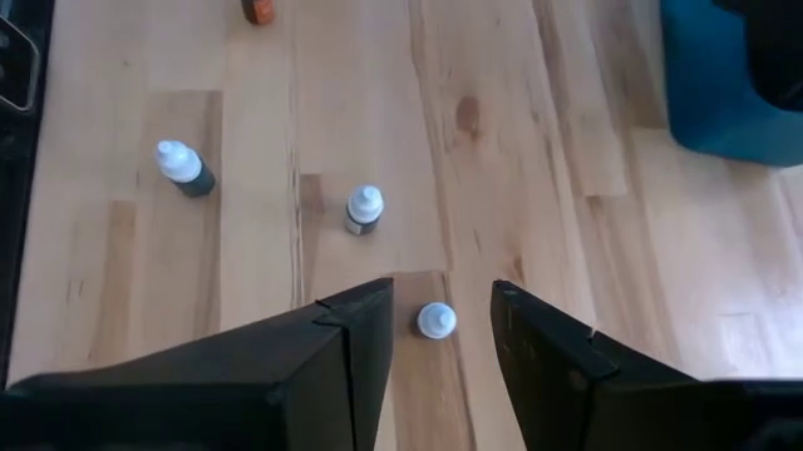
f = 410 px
### If a zoomed-in crop is centered on the bottle at pixel column 182, row 167 and I want it on the white cap at pixel column 436, row 315 instead, which way do I slide the crop, right or left?
right

### To bring the bottle at pixel column 182, row 167 into the middle of the view after focusing on the white cap at pixel column 436, row 315, should I tell the operator to pan left or right?
left

